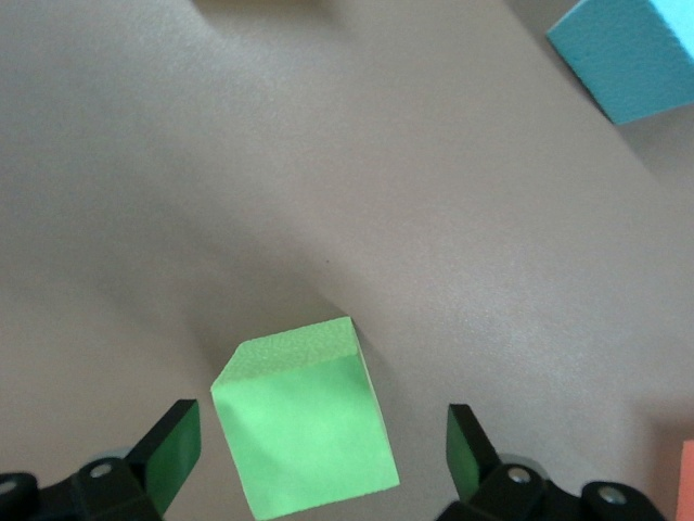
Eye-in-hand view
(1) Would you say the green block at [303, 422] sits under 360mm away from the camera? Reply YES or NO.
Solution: YES.
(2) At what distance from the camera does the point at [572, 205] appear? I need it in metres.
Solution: 0.217m from the camera.
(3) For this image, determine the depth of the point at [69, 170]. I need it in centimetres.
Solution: About 20.5cm.
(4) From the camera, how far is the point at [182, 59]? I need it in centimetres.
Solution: It's 20.0cm away.
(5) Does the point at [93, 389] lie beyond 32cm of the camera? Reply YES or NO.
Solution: NO.
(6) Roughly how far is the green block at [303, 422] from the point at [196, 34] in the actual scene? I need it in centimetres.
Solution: roughly 18.3cm
